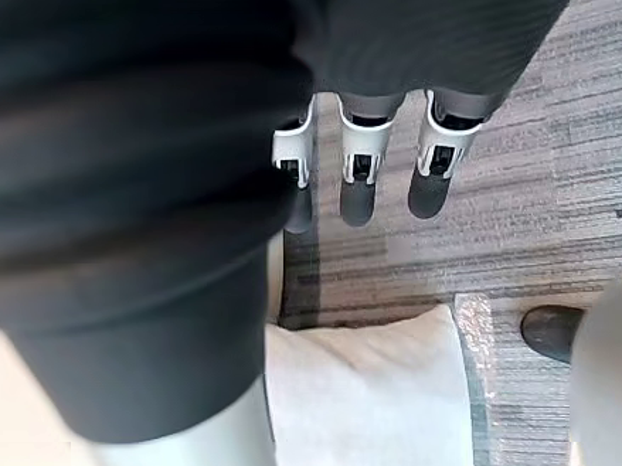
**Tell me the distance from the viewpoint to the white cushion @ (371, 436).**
roughly 35.4 centimetres

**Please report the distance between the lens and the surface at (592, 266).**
roughly 48.6 centimetres

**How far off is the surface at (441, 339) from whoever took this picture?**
roughly 49.0 centimetres

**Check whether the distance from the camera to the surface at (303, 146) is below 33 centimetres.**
yes

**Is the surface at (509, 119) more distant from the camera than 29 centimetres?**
yes

